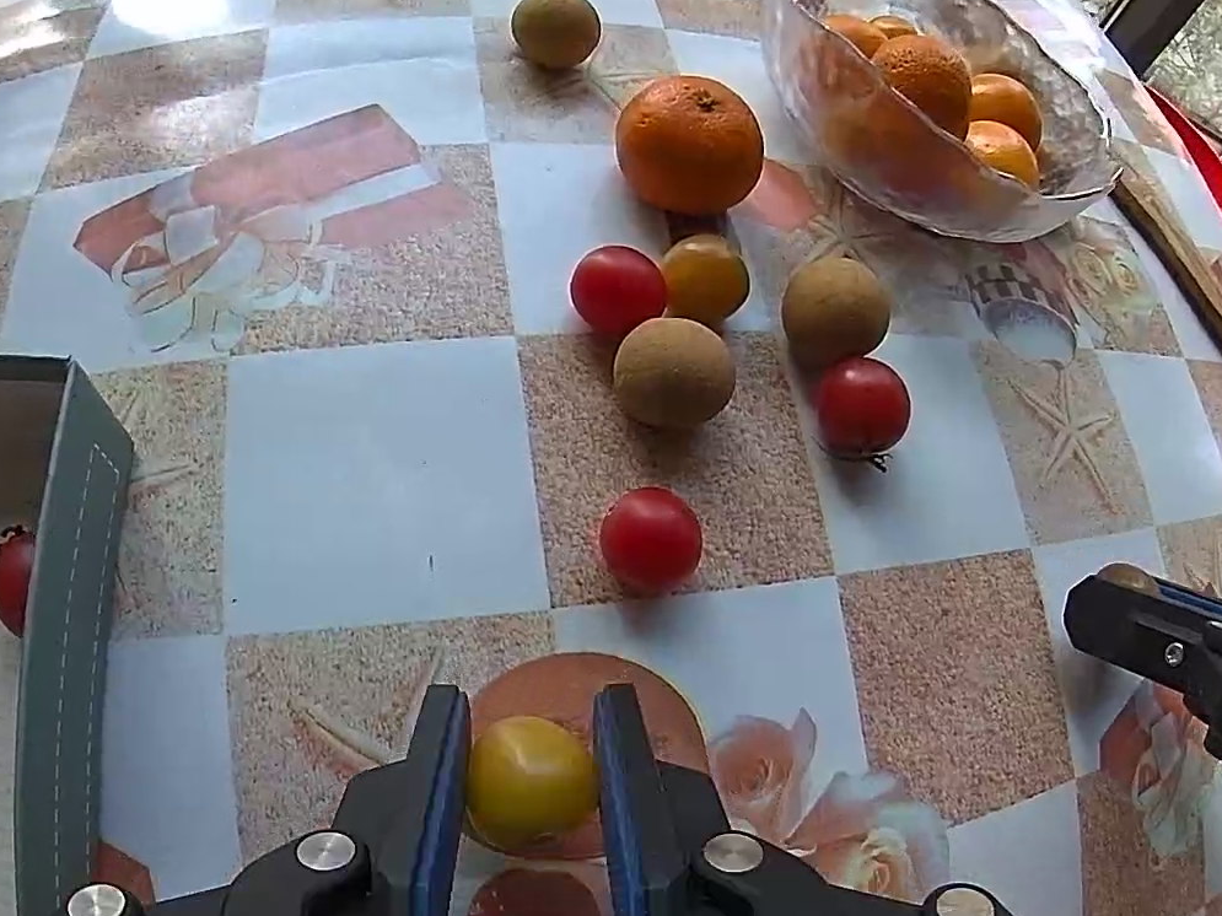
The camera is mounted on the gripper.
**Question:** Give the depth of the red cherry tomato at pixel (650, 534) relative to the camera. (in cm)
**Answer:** 14.3 cm.

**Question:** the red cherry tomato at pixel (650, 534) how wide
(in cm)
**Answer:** 2.0 cm.

